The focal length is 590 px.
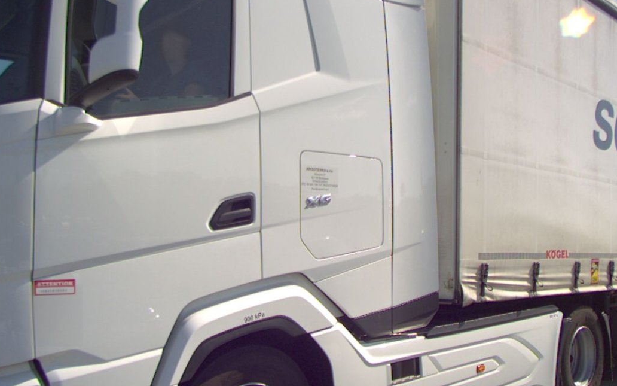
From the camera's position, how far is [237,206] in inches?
123

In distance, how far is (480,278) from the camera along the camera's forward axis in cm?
454

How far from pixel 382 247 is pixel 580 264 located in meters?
2.74

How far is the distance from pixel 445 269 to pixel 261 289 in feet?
5.48

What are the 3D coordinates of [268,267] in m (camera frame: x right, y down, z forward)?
(-0.22, 0.39, 3.25)

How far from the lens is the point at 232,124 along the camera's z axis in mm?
3143

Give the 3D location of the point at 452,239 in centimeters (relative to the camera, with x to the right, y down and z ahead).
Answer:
(105, 33, 436)

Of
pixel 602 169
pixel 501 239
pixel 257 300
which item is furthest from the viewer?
pixel 602 169

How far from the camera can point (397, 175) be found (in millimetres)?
4005

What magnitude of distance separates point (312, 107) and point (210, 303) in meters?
1.26

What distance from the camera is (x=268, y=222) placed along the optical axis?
323cm

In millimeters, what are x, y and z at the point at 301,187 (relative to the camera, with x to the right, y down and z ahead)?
(-42, -28, 3419)

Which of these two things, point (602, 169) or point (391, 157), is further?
point (602, 169)

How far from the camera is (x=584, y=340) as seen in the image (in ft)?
20.4

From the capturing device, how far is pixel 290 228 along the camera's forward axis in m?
3.34

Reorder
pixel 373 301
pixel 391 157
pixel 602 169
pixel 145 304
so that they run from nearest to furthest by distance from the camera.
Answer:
pixel 145 304, pixel 373 301, pixel 391 157, pixel 602 169

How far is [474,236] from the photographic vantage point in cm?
458

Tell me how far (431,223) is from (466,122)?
931mm

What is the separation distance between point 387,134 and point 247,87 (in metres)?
1.36

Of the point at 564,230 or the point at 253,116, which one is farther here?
the point at 564,230

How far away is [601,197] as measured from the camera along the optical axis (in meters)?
5.96

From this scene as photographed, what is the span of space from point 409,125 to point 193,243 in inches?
72.4

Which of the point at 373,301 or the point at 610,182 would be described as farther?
the point at 610,182
